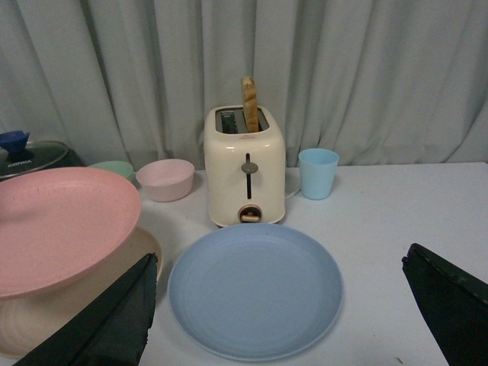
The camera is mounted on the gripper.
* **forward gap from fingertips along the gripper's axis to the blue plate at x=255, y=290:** 20.7 cm
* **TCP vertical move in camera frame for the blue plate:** Down
